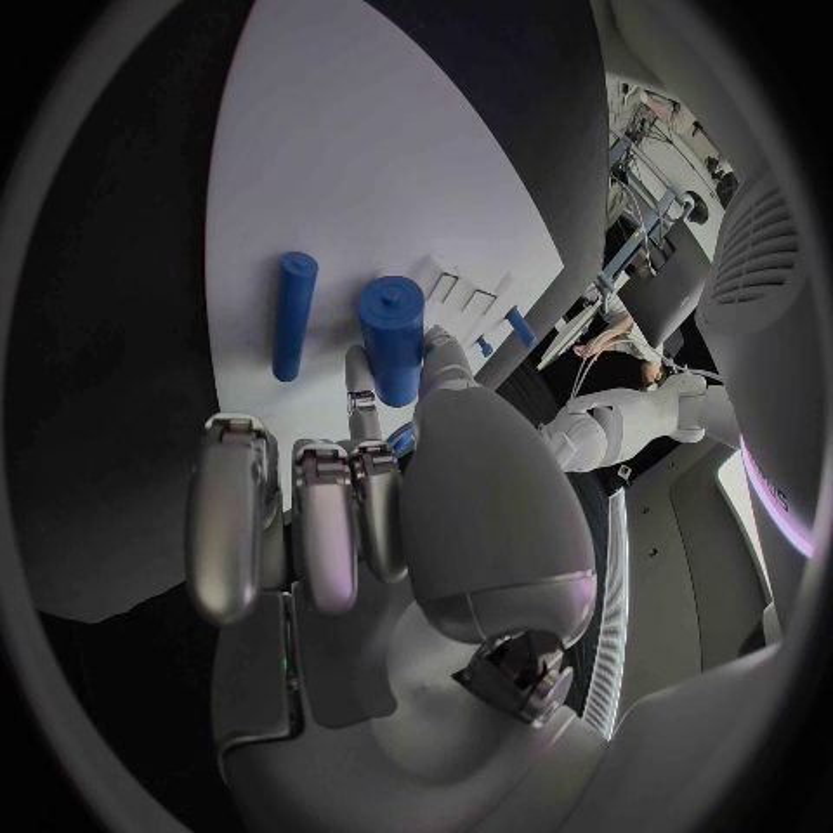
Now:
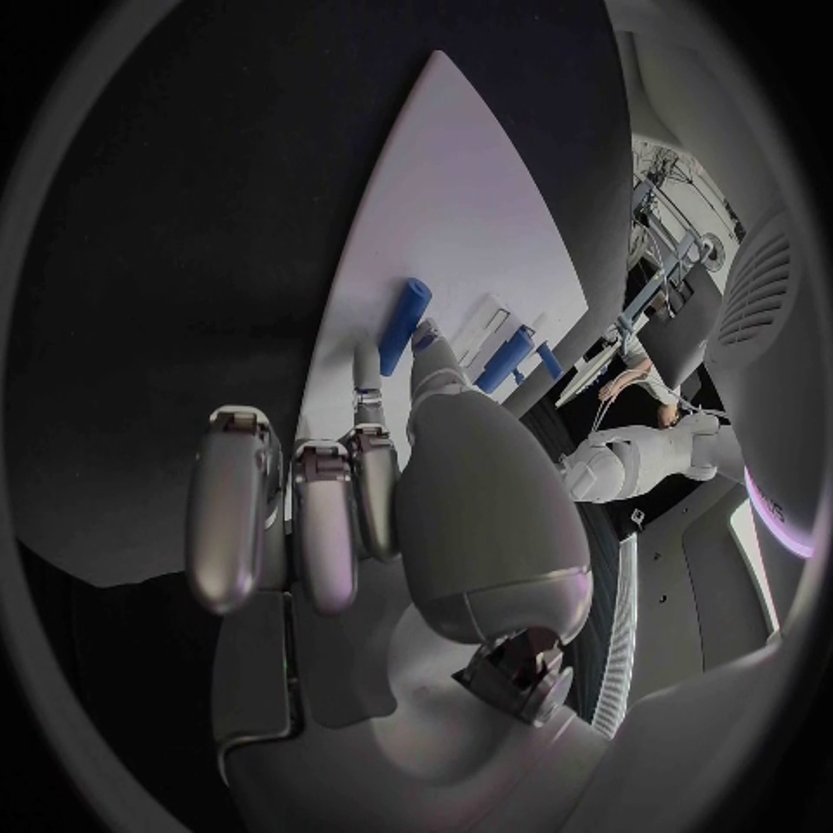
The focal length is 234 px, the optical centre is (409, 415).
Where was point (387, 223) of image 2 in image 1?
[253, 194]
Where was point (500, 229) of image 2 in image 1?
[430, 172]
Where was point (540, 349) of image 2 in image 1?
[510, 316]
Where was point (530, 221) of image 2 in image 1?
[473, 158]
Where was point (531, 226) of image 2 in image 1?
[477, 165]
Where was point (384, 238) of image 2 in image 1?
[255, 215]
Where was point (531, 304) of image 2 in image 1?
[494, 266]
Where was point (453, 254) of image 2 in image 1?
[364, 212]
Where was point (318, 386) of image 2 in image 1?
[233, 398]
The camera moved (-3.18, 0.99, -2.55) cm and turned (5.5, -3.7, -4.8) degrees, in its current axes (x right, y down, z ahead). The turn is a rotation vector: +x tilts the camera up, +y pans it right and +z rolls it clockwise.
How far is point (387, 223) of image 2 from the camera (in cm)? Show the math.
Match in image 1: (253, 194)
Lens distortion: too large to triangulate
Estimated depth ≈ 8.4 cm
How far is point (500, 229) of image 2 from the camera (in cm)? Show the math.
Match in image 1: (430, 172)
Lens distortion: too large to triangulate
Estimated depth ≈ 11.4 cm
